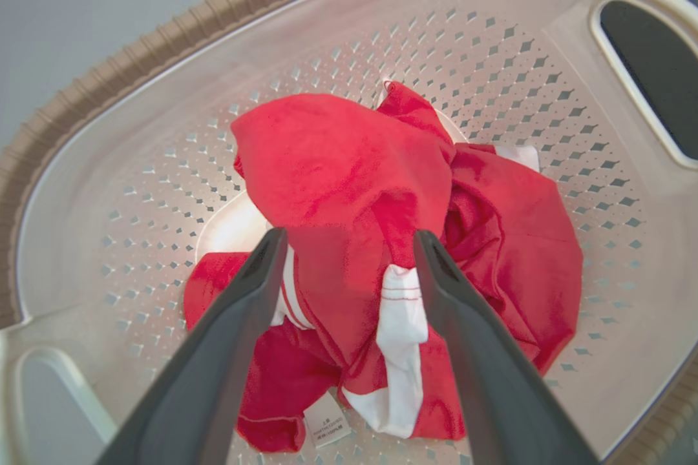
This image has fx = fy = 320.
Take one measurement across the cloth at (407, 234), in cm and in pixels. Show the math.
True size: about 22.1 cm
Edges: (405, 87), (410, 436)
Size in the image = sqrt((410 - 405)^2 + (436 - 87)^2) = 349 px
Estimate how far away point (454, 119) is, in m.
0.253
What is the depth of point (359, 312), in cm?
16.5
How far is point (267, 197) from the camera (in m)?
0.139
